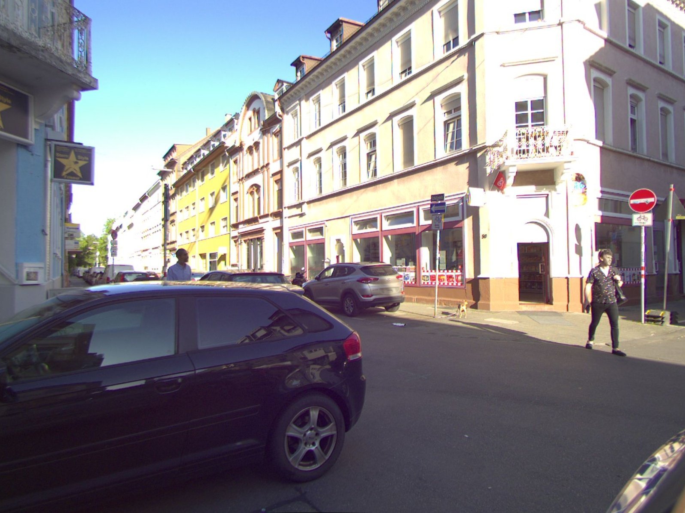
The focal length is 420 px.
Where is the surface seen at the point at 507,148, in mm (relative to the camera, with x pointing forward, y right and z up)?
(13892, 5260, 3312)

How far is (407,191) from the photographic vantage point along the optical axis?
55.7 ft

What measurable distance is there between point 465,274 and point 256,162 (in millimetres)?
20067

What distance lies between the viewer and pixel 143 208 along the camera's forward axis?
74090 millimetres

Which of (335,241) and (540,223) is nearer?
(540,223)

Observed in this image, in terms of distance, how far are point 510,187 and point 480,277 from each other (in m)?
2.95

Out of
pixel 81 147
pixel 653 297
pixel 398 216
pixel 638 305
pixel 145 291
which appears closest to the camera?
pixel 145 291

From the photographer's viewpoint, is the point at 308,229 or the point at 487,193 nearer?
the point at 487,193

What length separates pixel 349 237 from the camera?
2034 cm

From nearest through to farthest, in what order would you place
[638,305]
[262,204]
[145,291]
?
[145,291] < [638,305] < [262,204]

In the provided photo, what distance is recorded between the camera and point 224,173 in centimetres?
3602

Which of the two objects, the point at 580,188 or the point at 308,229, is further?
the point at 308,229

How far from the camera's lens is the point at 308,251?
23783 mm

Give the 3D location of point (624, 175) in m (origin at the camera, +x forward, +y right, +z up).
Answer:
(14.81, 9.43, 2.61)

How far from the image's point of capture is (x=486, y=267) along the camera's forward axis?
45.5 feet

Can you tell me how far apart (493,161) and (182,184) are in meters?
43.3

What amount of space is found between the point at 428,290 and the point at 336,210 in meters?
7.20

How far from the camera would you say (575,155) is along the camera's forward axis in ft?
40.5

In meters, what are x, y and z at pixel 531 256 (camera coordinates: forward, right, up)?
(19.35, 8.34, 0.01)

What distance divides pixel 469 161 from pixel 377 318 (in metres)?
6.19

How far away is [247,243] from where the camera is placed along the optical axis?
104ft

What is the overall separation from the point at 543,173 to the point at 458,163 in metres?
2.69

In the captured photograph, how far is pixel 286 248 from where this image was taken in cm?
2586
